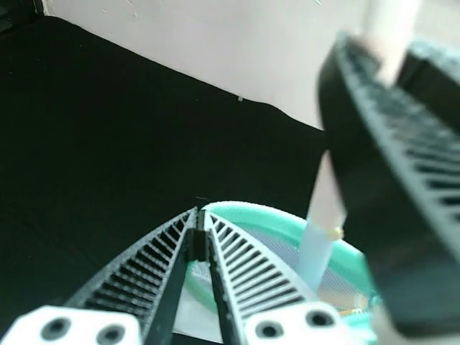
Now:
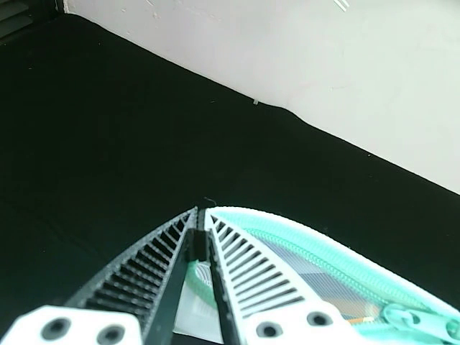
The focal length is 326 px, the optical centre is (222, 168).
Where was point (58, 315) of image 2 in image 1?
on the gripper
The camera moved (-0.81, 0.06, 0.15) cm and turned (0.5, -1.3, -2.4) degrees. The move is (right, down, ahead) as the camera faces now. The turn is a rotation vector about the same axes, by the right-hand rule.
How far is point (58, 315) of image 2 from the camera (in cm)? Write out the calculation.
Match in image 1: it moves with the camera, so can't triangulate
Estimated depth ~ 7.1 cm
